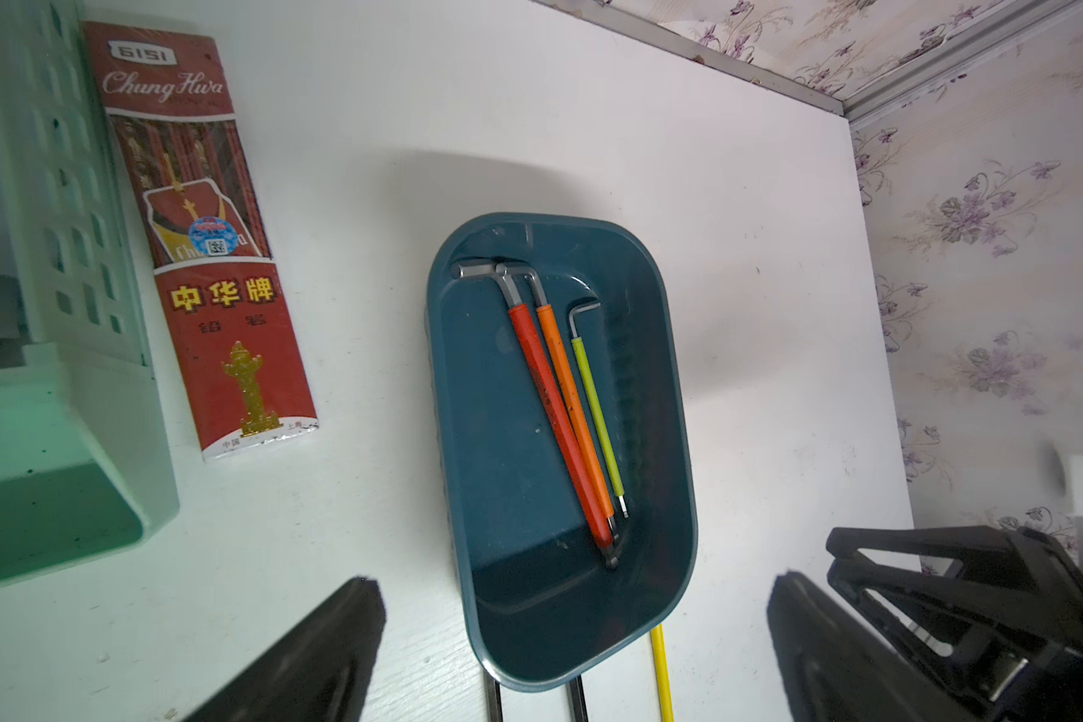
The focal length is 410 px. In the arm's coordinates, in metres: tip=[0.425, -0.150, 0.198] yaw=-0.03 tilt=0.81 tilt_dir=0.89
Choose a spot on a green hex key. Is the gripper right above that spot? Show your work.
Green hex key: pixel (597, 412)
Spot straight below the gripper: (413, 487)
Error right in the picture ≈ 0.134 m
Error up in the picture ≈ 0.044 m
Picture right, in the arm's axes = (cos(yaw), sin(yaw)) = (cos(-0.03), sin(-0.03)) = (1.000, -0.030)
Picture up, in the arm's axes = (-sin(yaw), cos(yaw)) = (0.030, 1.000)
Move = error right × picture right + error up × picture up = 0.134 × (1.000, -0.030) + 0.044 × (0.030, 1.000) = (0.135, 0.040) m
Target = tip + move = (0.425, -0.150) + (0.135, 0.040) = (0.560, -0.110) m
Length of the move = √(0.135² + 0.040²) = 0.141 m
Lined up (within 0.02 m)? 0.141 ≥ 0.02, so no
